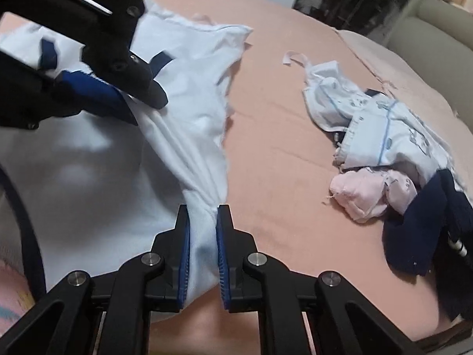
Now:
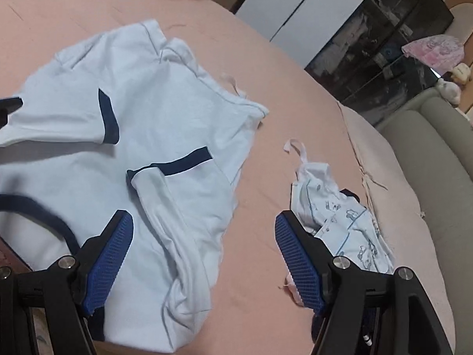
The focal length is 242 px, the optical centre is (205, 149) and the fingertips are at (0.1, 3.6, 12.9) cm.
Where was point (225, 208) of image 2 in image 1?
[212, 103]
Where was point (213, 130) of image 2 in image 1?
[187, 51]
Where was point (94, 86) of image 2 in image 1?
[36, 40]
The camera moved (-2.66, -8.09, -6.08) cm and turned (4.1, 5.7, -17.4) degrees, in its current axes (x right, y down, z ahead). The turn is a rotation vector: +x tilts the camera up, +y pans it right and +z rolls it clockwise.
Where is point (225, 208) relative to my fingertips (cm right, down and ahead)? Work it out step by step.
Same point in image 1: (212, 103)
Lens distortion: small
Without the rotation = (212, 103) rotated by (-4.1, -5.7, 17.4) degrees = (199, 121)
Disparity in y = 121 − 208 = -87 px
Pixels from centre = 121 − 149 = -28 px
Depth = (focal length × move down − pixels from centre × move ahead) / disparity = (242 × (-8.09) − (-28) × (-6.08)) / (-87) = (-1957.78 − 170.24) / (-87) = -2128.02 / (-87) = 24.5 cm
Right of the camera = (x − centre x) × depth / focal length = (225 − 205) × 24.5 / 242 = 2.0 cm
Down from the camera = (y − centre y) × depth / focal length = (208 − 149) × 24.5 / 242 = 6.0 cm
From the fingertips = (right, down, depth) − fingertips = (2.0, 6.0, 24.5) − (0.1, 3.6, 12.9) = (1.9, 2.4, 11.6) cm
Is that point where the fingertips would close? no
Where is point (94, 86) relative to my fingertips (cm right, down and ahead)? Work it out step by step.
Same point in image 1: (36, 40)
Lens distortion: too large to triangulate
Estimated depth ≈ 23.6 cm
Right of the camera ≈ -12.1 cm
Down from the camera ≈ -6.8 cm
From the fingertips = (right, down, depth) − fingertips = (-12.1, -6.8, 23.6) − (0.1, 3.6, 12.9) = (-12.2, -10.4, 10.7) cm
Is that point where the fingertips would close? no
